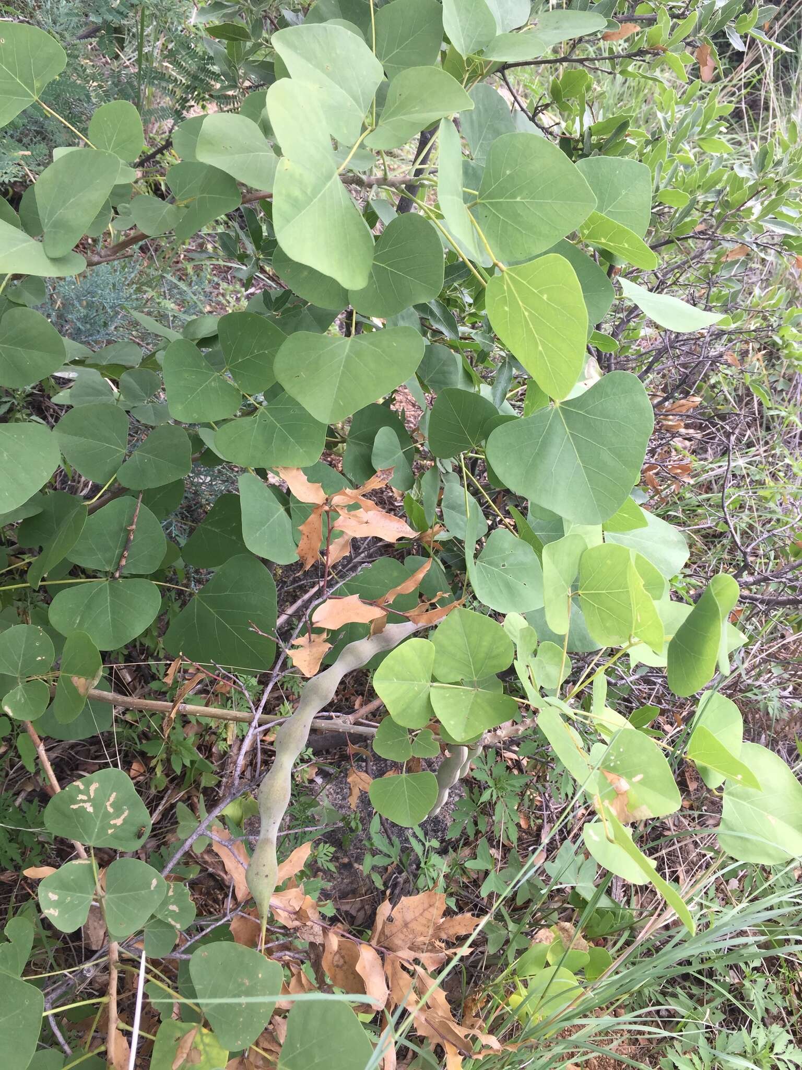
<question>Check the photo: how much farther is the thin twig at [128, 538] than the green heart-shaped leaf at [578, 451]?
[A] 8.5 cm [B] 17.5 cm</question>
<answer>A</answer>
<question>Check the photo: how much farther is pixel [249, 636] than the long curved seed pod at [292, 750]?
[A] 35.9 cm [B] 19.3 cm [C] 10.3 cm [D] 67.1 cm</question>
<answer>C</answer>
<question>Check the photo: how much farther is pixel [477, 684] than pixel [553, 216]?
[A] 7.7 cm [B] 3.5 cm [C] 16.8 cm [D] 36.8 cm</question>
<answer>A</answer>
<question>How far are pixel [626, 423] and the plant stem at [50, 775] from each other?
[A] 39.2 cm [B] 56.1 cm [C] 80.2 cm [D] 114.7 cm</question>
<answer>A</answer>
